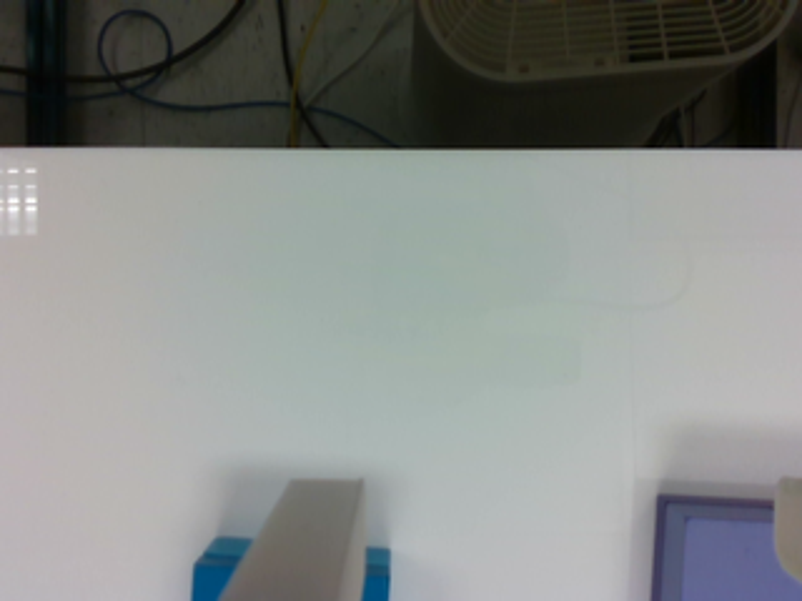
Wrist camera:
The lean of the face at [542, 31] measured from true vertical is 89°.
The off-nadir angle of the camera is 1°.
